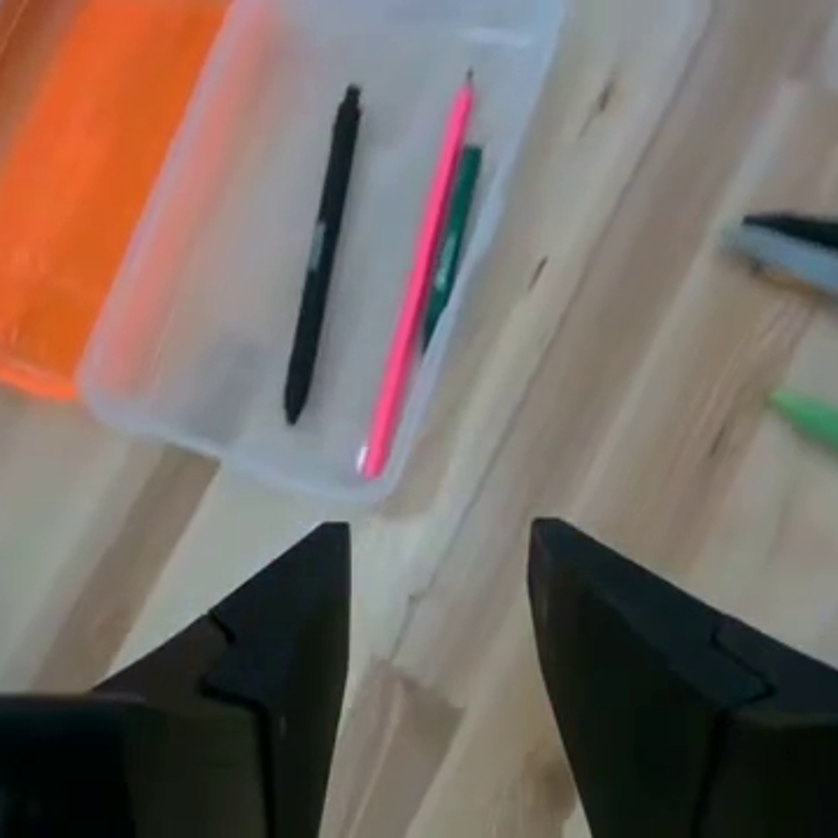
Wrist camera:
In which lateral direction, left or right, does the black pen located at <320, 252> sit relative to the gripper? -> Left
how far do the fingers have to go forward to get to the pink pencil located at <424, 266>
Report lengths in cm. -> 20.0 centimetres
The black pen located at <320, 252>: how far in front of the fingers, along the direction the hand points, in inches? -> 8.3 inches
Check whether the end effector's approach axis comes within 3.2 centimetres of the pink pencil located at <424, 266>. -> Yes
